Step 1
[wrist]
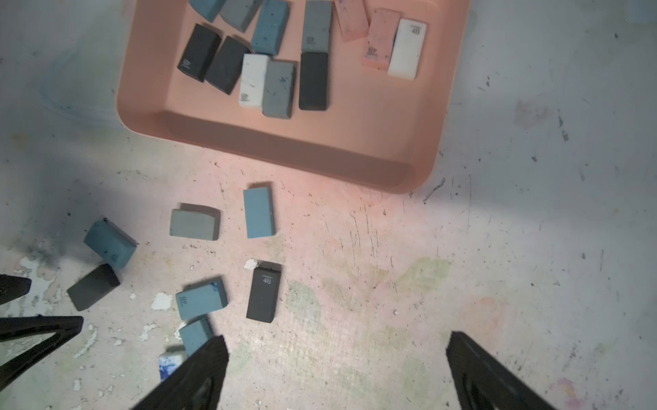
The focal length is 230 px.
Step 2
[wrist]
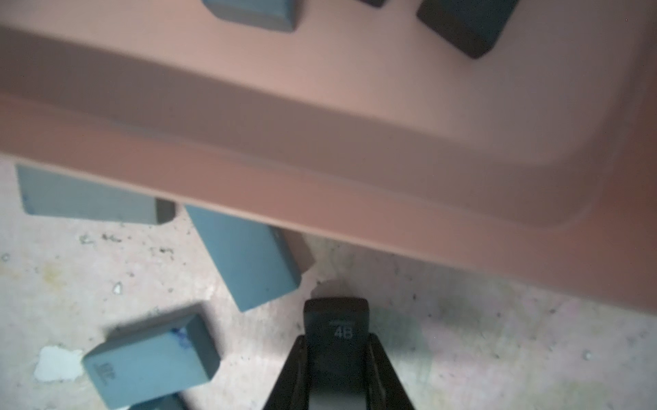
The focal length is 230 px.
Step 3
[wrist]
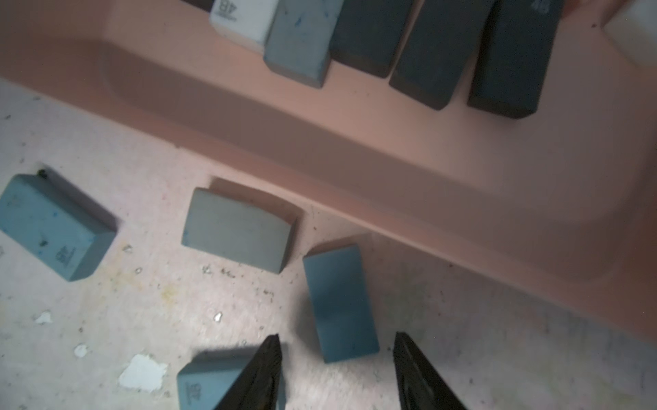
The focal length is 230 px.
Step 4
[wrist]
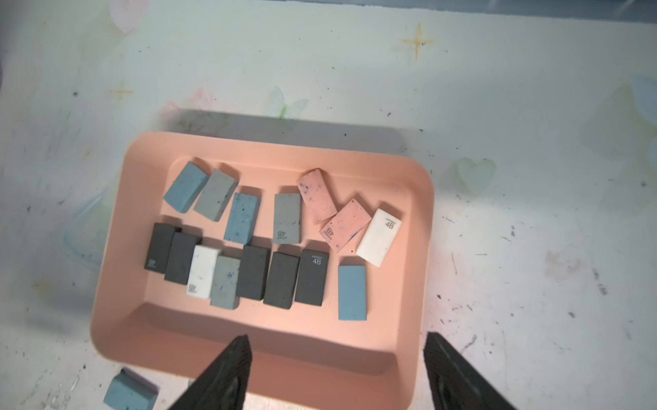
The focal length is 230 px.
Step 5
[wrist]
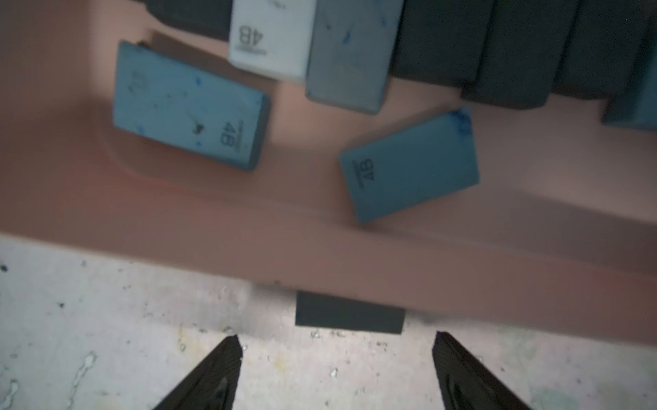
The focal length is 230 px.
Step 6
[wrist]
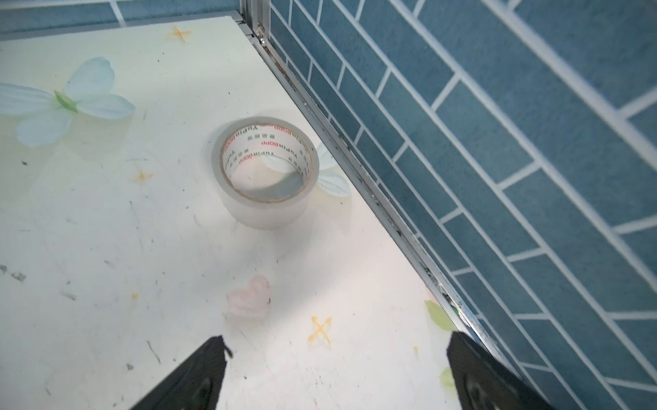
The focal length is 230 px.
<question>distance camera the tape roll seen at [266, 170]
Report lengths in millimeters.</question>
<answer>Roughly 258 mm from the viewpoint.</answer>
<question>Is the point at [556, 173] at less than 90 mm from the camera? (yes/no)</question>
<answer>No.</answer>
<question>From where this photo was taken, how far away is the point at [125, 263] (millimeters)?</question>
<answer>Depth: 191 mm.</answer>
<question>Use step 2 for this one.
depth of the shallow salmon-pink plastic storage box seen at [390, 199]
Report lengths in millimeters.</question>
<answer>That's 88 mm.</answer>
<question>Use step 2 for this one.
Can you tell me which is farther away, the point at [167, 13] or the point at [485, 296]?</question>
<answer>It's the point at [485, 296].</answer>
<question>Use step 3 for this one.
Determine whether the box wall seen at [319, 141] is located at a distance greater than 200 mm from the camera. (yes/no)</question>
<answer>No.</answer>
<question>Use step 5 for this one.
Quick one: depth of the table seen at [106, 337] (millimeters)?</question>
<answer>It's about 105 mm away.</answer>
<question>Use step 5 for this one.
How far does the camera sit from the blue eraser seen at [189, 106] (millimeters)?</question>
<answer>I'd estimate 74 mm.</answer>
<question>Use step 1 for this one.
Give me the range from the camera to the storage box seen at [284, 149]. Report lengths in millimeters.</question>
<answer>About 227 mm from the camera.</answer>
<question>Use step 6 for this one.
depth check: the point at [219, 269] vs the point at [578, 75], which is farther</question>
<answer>The point at [219, 269] sits farther back.</answer>
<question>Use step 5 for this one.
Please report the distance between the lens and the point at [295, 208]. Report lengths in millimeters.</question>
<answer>About 94 mm from the camera.</answer>
